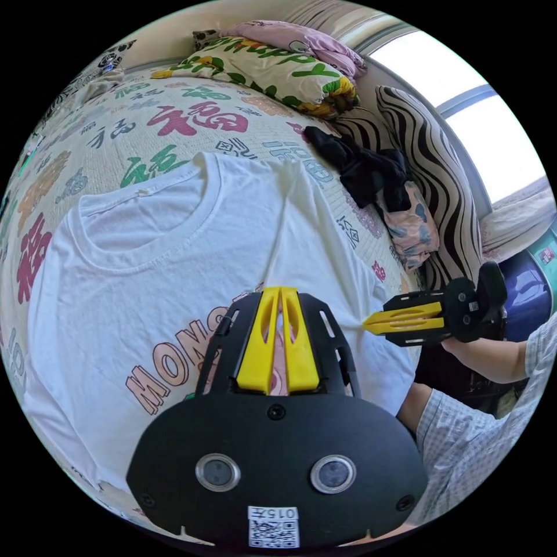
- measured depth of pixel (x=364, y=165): 13.9 inches
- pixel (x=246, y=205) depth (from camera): 7.8 inches
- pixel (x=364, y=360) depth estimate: 9.1 inches
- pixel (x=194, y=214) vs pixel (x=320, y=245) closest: pixel (x=194, y=214)
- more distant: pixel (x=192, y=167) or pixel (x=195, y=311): pixel (x=192, y=167)
